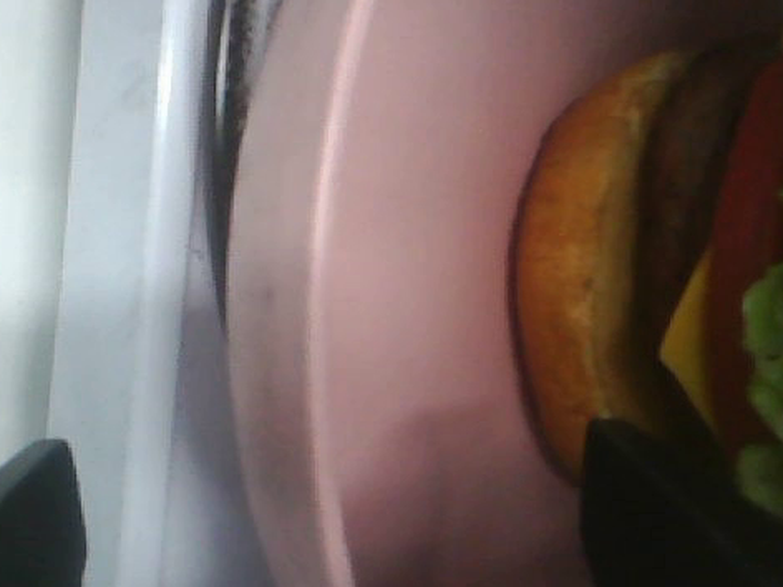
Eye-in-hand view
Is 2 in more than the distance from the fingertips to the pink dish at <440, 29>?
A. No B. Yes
A

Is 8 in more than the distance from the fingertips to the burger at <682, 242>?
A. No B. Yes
B

